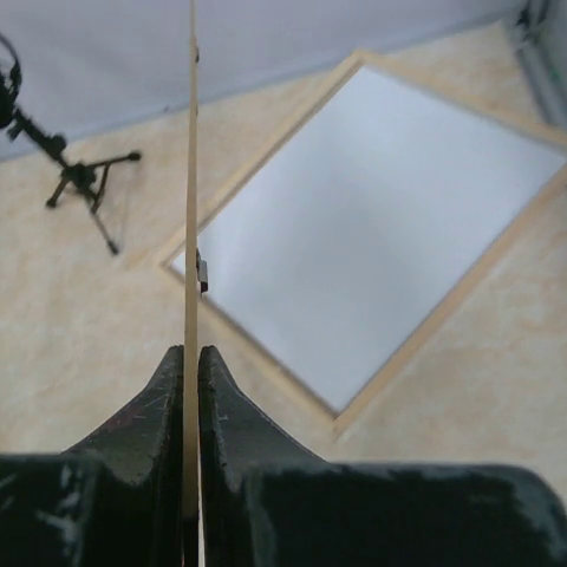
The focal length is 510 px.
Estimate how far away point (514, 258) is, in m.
0.56
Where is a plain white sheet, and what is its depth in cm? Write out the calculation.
Location: (356, 229)
Edges: (255, 338), (462, 108)
Apparent size = sqrt((462 - 255)^2 + (338 - 108)^2) = 309 px
True size: about 40.1 cm
Depth = focal length * true size / apparent size = 510 * 40.1 / 309 = 66.2 cm
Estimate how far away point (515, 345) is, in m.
0.53
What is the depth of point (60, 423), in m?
0.66
